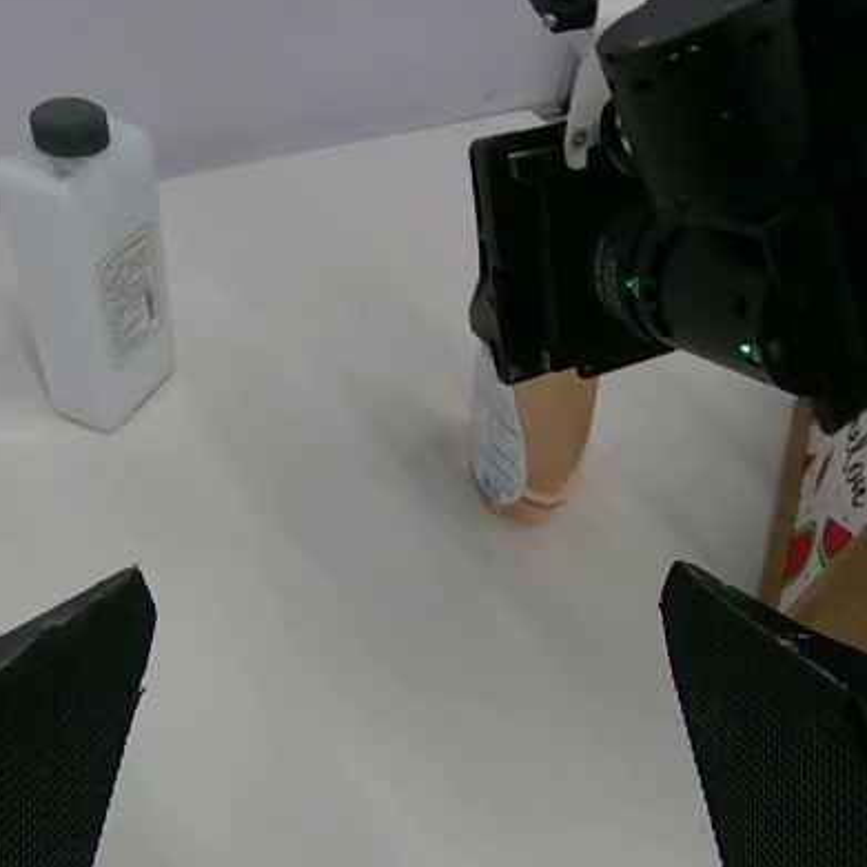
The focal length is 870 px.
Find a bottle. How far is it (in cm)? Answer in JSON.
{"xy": [80, 191], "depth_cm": 40.9}
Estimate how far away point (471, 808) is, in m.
0.392
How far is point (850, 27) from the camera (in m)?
0.210
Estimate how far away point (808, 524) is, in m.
0.480
